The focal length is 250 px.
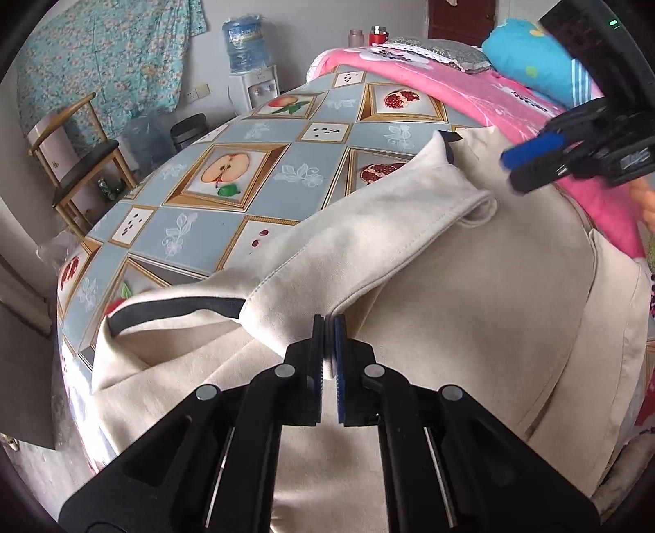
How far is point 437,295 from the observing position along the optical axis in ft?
0.513

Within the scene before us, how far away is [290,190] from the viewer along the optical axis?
246mm

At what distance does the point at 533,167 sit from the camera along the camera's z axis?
0.107 m

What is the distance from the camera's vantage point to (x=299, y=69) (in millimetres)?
1503

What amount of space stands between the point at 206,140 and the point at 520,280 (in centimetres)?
44.9

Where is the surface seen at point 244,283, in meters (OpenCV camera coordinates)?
(-0.047, 0.012, 0.134)

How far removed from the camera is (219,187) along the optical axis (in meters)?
0.264

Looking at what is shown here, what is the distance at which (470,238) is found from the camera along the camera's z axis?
6.95 inches

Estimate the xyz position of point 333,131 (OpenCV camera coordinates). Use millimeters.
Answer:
(7, -180, 318)

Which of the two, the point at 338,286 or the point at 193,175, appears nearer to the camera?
the point at 338,286

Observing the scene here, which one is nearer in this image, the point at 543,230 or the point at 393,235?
the point at 393,235

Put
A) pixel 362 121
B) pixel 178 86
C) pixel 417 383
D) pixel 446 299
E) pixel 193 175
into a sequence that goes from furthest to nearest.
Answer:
pixel 178 86 > pixel 362 121 > pixel 193 175 > pixel 446 299 > pixel 417 383

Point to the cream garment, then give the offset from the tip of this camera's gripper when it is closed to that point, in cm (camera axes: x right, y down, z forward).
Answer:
(471, 287), offset (10.0, -1.6, 2.6)

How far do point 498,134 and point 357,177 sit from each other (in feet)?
0.620

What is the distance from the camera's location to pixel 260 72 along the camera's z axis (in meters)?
1.212

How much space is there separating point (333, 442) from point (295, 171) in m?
0.255

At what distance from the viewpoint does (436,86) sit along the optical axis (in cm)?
36.4

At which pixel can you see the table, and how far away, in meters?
[262,172], 0.271 meters

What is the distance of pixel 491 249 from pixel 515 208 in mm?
65
